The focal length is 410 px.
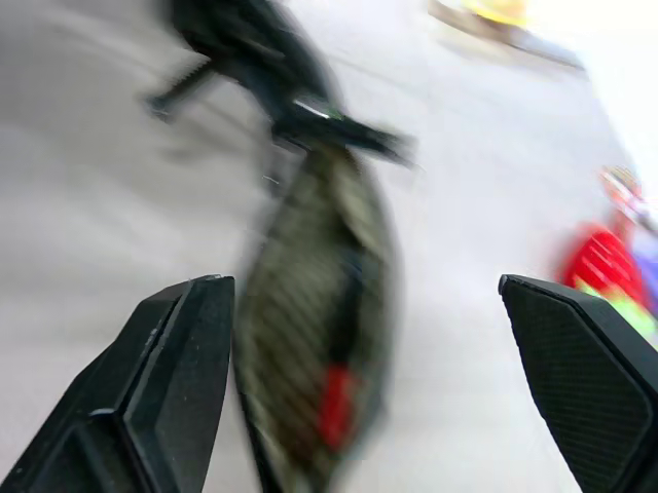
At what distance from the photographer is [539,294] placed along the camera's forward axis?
8.5 centimetres

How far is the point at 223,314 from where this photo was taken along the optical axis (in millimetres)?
90

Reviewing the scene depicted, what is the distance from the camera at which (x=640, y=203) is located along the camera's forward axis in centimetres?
50.5

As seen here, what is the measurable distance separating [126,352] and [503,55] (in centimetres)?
57.4

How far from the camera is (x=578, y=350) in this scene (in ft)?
0.237

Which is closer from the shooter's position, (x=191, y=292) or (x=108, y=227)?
(x=191, y=292)

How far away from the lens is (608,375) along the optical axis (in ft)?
0.214

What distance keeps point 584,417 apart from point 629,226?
0.527 meters

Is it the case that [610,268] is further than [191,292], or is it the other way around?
[610,268]

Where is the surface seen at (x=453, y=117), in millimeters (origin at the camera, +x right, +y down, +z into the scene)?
(134, -134, 412)

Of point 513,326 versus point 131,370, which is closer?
point 131,370

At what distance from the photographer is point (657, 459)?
0.059 meters

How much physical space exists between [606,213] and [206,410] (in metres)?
0.548

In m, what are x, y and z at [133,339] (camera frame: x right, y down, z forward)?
(-0.031, 0.015, 0.066)

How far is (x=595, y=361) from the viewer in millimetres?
68

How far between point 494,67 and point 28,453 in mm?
555

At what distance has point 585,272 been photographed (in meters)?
0.365
